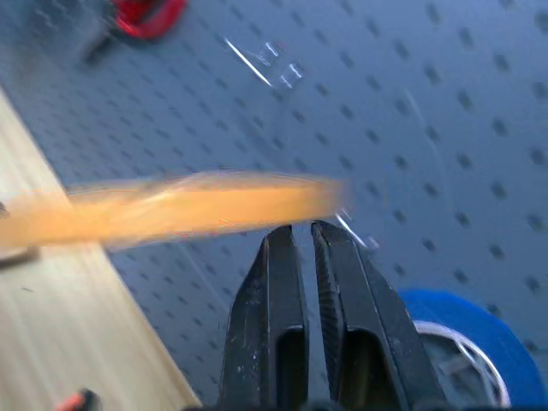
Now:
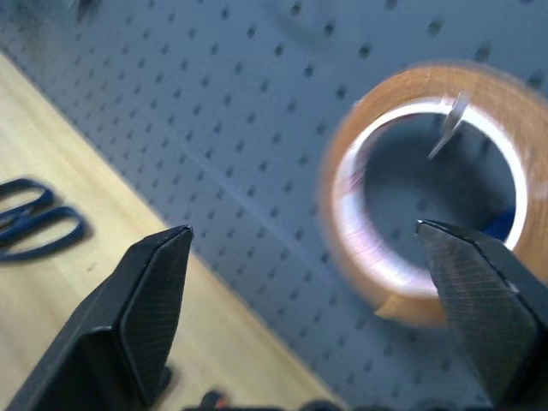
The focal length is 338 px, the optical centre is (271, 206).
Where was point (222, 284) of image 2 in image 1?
[151, 325]
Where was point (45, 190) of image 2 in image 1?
[1, 207]
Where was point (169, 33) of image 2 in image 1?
[156, 105]
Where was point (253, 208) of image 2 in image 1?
[195, 262]
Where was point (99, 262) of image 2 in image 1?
[39, 285]
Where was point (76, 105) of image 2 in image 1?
[50, 133]
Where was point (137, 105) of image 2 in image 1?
[111, 151]
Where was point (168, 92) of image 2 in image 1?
[143, 149]
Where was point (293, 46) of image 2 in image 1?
[252, 147]
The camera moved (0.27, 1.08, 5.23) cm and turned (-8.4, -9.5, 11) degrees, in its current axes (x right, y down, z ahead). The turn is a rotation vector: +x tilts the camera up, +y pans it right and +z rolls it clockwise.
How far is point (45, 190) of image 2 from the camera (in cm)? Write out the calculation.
Match in image 1: (1, 207)
Lens distortion: too large to triangulate
Depth ~ 30.0 cm
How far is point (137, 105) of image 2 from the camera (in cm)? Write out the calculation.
Match in image 1: (111, 151)
Lens distortion: small
With the camera's turn undone = (111, 151) rotated by (8.4, 9.5, -11) degrees = (160, 130)
Shift in y = 130 - 105 = 25 px
Pixels from centre = 130 - 206 = -76 px
Depth = (focal length * move down - pixels from centre * move ahead) / shift = (338 * 1.08 - (-76) * 5.23) / 25 = (365.04 - (-397.48)) / 25 = 762.52 / 25 = 30.5 cm
